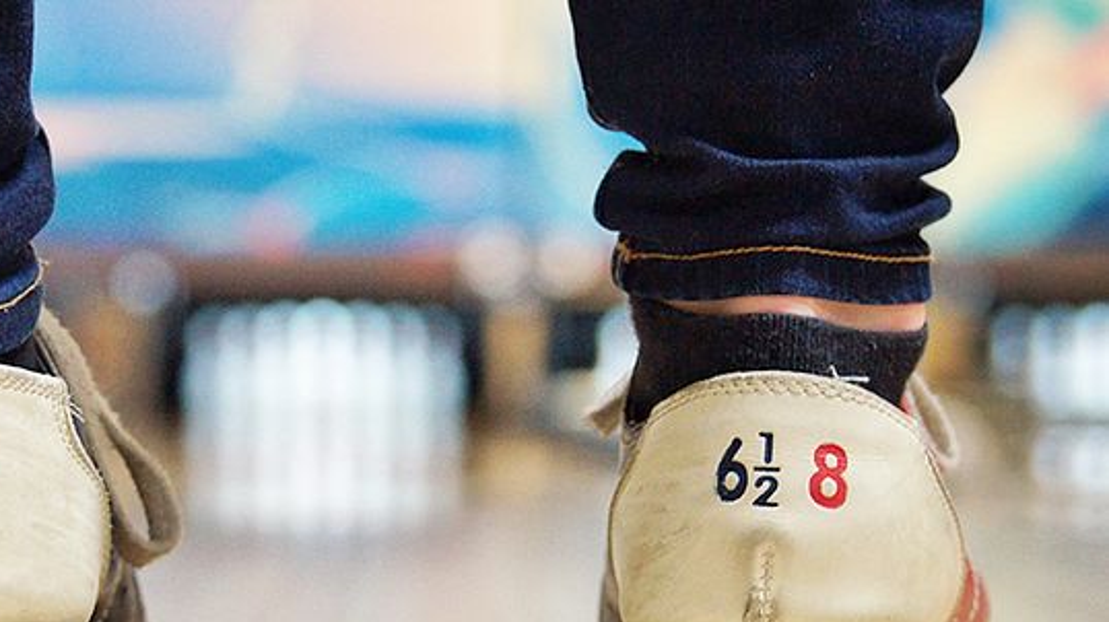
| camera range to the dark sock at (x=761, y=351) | 726 mm |
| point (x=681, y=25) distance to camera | 718 mm |
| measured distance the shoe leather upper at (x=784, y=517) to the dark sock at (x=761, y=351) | 39 mm |
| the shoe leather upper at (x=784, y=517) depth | 711 mm |
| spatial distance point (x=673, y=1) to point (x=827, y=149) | 46 mm |
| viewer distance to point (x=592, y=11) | 731 mm |
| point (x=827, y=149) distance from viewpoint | 720 mm |
